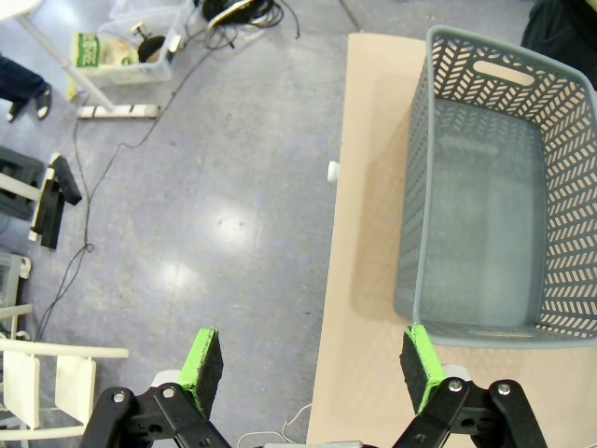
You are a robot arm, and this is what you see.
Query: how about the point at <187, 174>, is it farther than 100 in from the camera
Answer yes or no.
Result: no
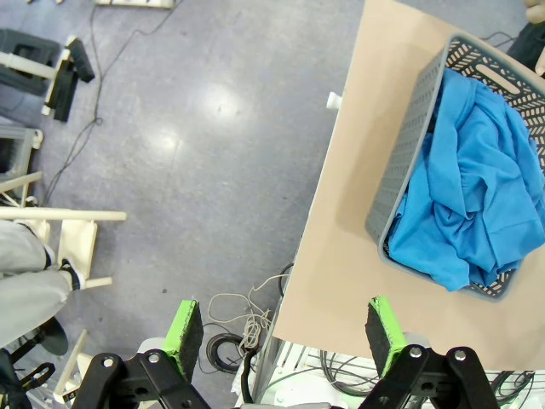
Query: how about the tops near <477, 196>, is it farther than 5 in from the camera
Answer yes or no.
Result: yes
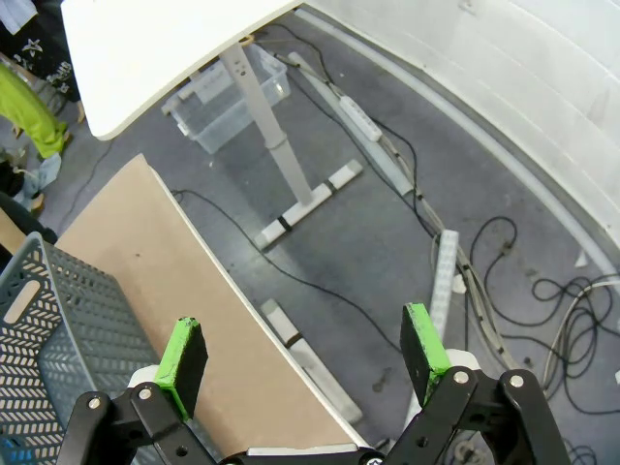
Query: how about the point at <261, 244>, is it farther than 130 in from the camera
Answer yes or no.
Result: no
